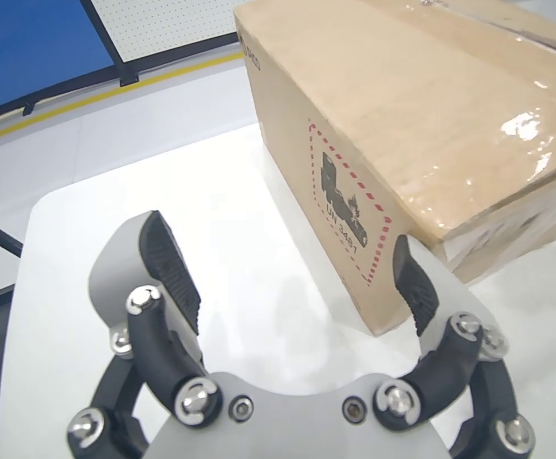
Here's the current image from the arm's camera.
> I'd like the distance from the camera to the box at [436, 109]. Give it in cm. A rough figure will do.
12 cm
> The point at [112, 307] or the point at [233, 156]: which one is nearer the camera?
the point at [112, 307]
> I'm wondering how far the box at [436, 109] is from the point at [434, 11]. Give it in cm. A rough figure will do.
10 cm
